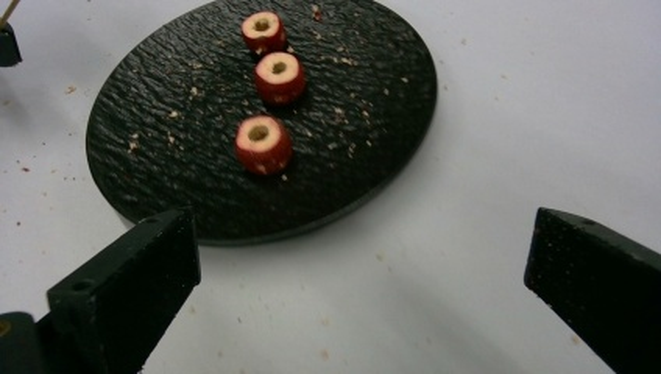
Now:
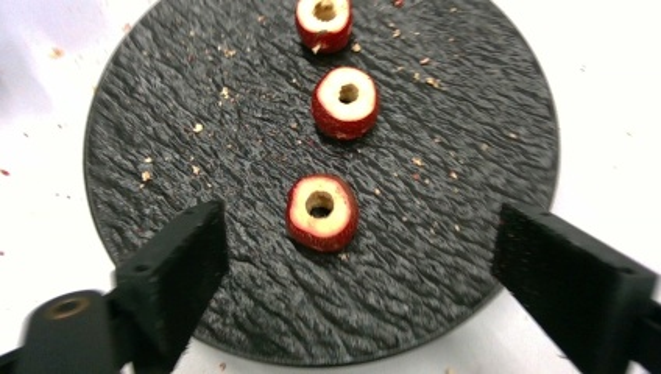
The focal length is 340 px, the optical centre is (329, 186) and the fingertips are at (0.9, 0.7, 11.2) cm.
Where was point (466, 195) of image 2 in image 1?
[375, 123]
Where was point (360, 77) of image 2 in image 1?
[287, 57]
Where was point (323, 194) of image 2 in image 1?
[260, 126]
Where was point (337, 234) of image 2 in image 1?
[272, 149]
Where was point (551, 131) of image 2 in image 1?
[431, 71]
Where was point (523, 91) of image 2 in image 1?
[410, 52]
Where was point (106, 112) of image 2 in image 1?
[104, 109]
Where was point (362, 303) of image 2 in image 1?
[298, 202]
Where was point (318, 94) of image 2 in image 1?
[257, 70]
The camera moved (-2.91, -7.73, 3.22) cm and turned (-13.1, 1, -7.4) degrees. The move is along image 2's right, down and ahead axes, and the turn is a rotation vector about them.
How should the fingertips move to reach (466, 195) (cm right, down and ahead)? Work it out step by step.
Match in image 1: (375, 123)
Lens distortion: small
Corrected for the turn = (375, 123) rotated by (13.1, -1, 7.4) degrees = (385, 45)
Disparity in y = 45 − 195 = -150 px
Pixels from centre = 45 − 186 = -141 px
Depth = (focal length × move down − pixels from centre × move ahead) ÷ disparity = (340 × (-7.73) − (-141) × 3.22) ÷ (-150) = (-2628.2 − (-454.02)) ÷ (-150) = -2174.18 ÷ (-150) = 14.5 cm
Right of the camera = (x − centre x) × depth ÷ focal length = (466 − 329) × 14.5 ÷ 340 = 5.8 cm
Down from the camera = (y − centre y) × depth ÷ focal length = (195 − 186) × 14.5 ÷ 340 = 0.4 cm
Offset = (right, down, depth) − fingertips = (5.8, 0.4, 14.5) − (0.9, 0.7, 11.2) = (4.9, -0.3, 3.3) cm
Between the fingers? no
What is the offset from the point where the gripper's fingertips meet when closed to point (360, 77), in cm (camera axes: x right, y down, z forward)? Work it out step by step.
Match in image 1: (287, 57)
Lens distortion: small
Corrected for the turn = (287, 57) rotated by (13.1, -1, 7.4) degrees = (300, -48)
Disparity in y = -48 − 77 = -125 px
Pixels from centre = -48 − 186 = -234 px
Depth = (focal length × move down − pixels from centre × move ahead) ÷ disparity = (340 × (-7.73) − (-234) × 3.22) ÷ (-125) = (-2628.2 − (-753.48)) ÷ (-125) = -1874.72 ÷ (-125) = 15.0 cm
Right of the camera = (x − centre x) × depth ÷ focal length = (360 − 329) × 15.0 ÷ 340 = 1.4 cm
Down from the camera = (y − centre y) × depth ÷ focal length = (77 − 186) × 15.0 ÷ 340 = -4.8 cm
Offset = (right, down, depth) − fingertips = (1.4, -4.8, 15.0) − (0.9, 0.7, 11.2) = (0.5, -5.5, 3.8) cm
Between the fingers? no
